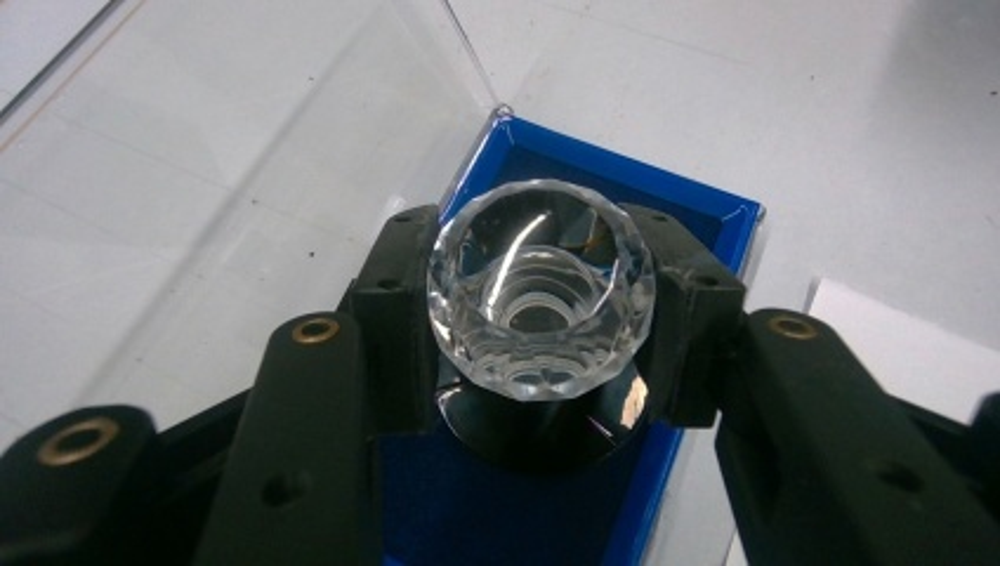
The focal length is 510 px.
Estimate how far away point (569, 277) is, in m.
0.098
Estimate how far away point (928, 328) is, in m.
0.145
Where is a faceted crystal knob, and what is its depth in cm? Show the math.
Position in the image: (538, 274)
Edges: (541, 182), (541, 399)
Apparent size = 399 - 182 = 217 px
Real size: about 4.1 cm
Depth = focal length * real size / apparent size = 510 * 4.1 / 217 = 9.6 cm
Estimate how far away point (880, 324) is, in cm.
14.6
